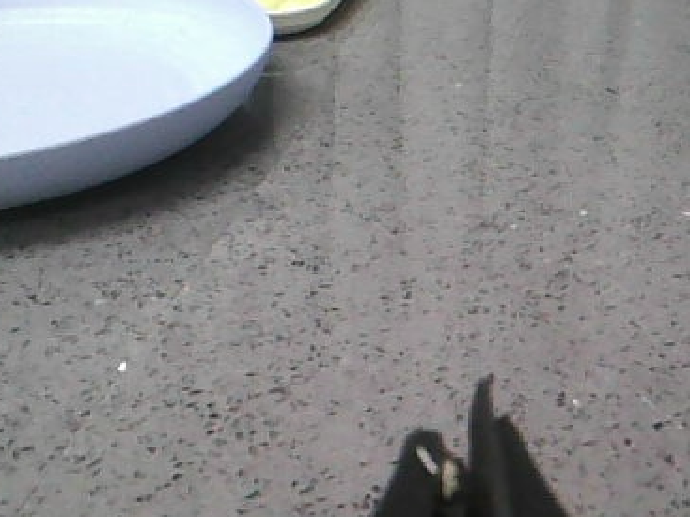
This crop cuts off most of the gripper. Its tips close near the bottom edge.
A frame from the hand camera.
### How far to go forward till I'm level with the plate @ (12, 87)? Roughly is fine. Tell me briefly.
Something like 29cm.

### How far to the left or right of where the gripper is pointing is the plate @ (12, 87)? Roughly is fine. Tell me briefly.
My estimate is 19cm left.

